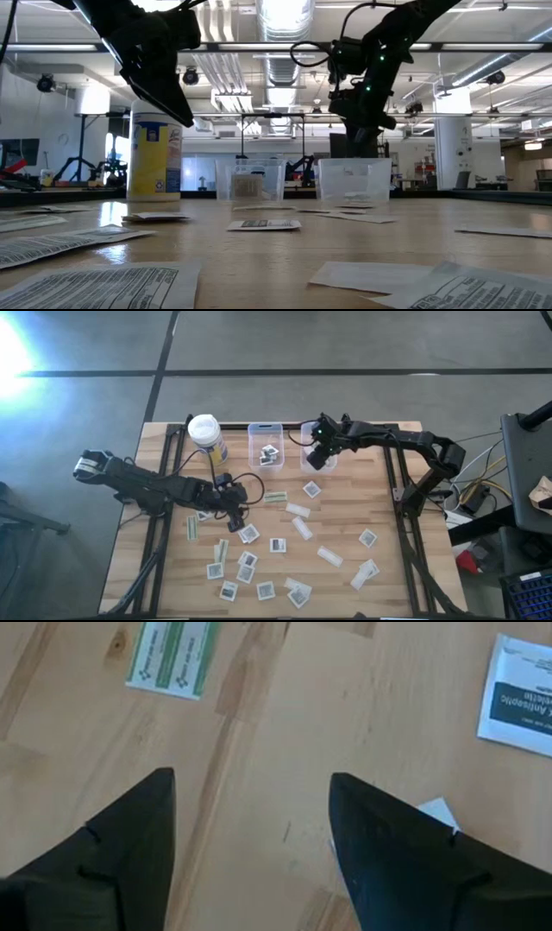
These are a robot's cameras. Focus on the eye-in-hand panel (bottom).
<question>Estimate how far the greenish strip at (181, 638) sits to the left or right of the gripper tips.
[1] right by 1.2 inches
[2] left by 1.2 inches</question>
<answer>2</answer>
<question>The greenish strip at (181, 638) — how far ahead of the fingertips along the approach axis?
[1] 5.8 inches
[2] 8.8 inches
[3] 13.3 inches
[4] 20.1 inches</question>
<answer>1</answer>
